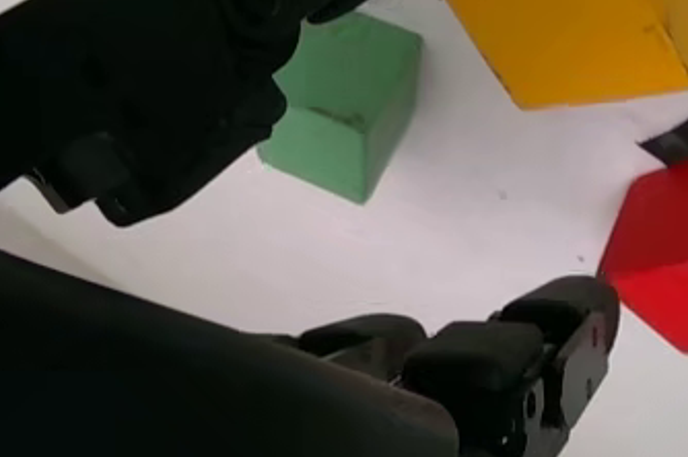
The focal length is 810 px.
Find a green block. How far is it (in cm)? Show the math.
Position in the image: (351, 77)
Opposite edges: (309, 180), (376, 18)
Span in pixels = sqrt((376 - 309)**2 + (180 - 18)**2) = 175 px
Actual span ~ 6.4 cm
Depth = focal length * actual span / span in pixels = 810 * 6.4 / 175 = 29.6 cm
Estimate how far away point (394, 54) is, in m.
0.286
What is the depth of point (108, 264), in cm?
71.6
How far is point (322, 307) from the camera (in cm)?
56.5
